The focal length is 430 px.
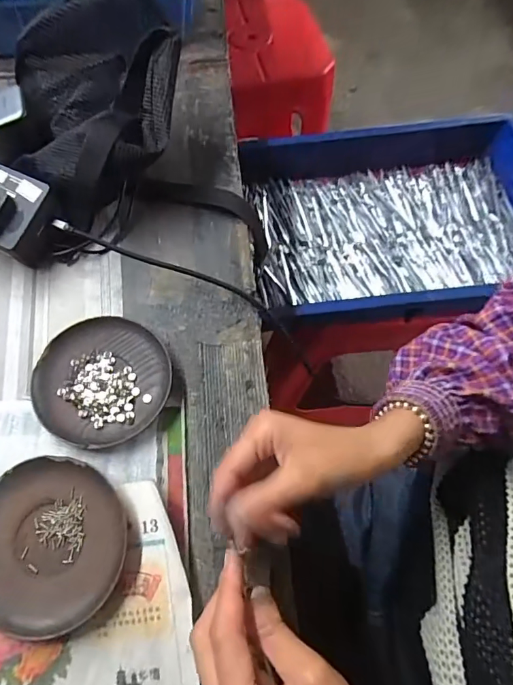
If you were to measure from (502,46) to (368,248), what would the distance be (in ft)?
4.235

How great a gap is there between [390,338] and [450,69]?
4.152ft

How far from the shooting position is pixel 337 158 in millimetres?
687

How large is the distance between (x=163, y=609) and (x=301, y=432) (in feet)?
0.522

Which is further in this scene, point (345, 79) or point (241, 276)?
point (345, 79)

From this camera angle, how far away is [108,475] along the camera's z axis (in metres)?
0.323

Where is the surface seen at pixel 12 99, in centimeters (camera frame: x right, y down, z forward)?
(-25.1, -24.8, 40.0)

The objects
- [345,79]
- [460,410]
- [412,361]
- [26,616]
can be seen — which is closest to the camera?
[26,616]

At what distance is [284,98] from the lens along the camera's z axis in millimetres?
866

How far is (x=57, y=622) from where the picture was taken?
0.269m

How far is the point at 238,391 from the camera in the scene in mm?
378

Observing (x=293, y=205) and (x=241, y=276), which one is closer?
(x=241, y=276)

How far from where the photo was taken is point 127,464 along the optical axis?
330mm

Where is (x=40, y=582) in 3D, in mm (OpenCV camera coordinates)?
(-156, 173, 283)

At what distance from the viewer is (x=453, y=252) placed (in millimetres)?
628

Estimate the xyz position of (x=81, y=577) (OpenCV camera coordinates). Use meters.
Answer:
(-0.126, 0.167, 0.286)

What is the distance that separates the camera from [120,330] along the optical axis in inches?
14.61

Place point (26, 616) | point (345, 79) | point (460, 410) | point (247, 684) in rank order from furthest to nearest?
point (345, 79)
point (460, 410)
point (26, 616)
point (247, 684)

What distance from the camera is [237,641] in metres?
0.225

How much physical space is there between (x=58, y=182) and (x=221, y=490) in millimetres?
314

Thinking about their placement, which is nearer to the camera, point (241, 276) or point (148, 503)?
point (148, 503)

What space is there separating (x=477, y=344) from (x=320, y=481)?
0.598ft

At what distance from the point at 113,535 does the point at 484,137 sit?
2.396 feet
